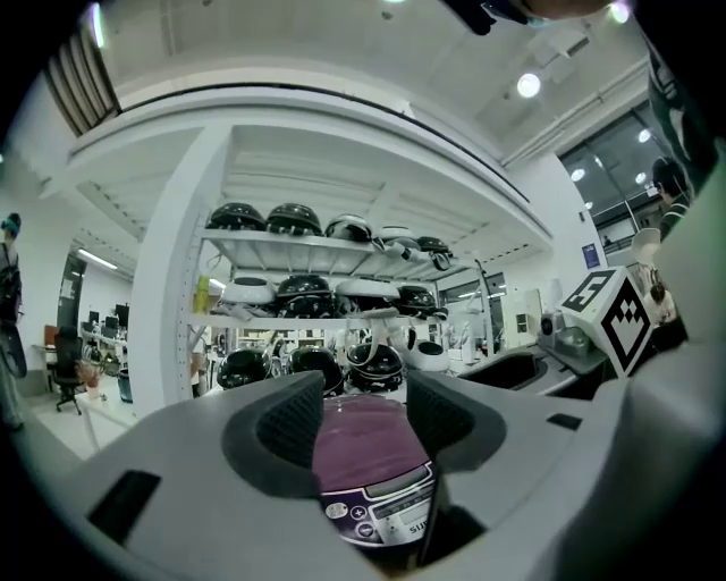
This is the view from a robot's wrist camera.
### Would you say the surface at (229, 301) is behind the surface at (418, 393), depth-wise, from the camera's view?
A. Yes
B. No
A. Yes

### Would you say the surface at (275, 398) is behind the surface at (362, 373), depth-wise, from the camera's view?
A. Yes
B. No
B. No

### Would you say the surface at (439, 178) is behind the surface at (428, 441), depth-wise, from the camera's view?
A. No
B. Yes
B. Yes

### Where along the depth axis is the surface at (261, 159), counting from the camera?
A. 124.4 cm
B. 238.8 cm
A. 124.4 cm

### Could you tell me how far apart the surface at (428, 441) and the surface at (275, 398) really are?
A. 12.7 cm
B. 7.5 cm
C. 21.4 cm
B. 7.5 cm

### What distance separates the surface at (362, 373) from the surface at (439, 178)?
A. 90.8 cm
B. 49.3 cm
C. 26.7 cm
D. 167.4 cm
D. 167.4 cm

